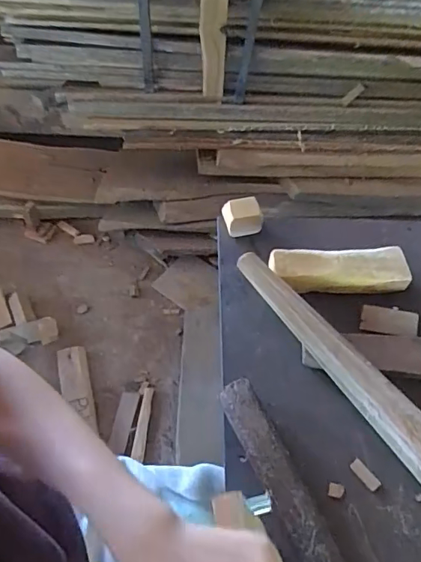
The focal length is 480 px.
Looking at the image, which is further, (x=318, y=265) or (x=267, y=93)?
(x=267, y=93)

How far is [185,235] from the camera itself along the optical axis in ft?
4.944

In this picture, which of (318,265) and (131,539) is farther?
(318,265)

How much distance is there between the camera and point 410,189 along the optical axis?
4.951 ft

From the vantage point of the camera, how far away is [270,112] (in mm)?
1464

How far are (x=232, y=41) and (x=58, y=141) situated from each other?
28.93 inches

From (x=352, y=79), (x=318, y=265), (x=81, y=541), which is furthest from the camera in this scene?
(x=352, y=79)

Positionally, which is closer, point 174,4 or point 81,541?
point 81,541

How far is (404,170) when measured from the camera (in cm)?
148.3

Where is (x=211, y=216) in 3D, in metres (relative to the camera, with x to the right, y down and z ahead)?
(0.005, -0.202, 1.510)

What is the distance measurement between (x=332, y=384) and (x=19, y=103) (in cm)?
164.5

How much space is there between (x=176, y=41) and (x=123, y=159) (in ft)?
1.394

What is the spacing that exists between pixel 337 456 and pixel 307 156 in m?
1.125

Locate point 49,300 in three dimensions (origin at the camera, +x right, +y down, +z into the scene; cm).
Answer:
(-50.1, 6.3, 152.0)

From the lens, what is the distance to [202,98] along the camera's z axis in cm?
149.5

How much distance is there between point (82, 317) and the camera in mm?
1479

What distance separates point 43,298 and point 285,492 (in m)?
1.229

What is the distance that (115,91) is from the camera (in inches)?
59.14

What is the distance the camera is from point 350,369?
51.3 centimetres

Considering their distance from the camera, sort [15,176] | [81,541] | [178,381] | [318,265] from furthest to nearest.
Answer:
[15,176], [178,381], [318,265], [81,541]

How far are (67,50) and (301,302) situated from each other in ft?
4.396

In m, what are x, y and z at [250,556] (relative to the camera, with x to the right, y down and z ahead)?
(0.026, 0.178, 0.307)

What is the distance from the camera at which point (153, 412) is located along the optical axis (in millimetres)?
1298
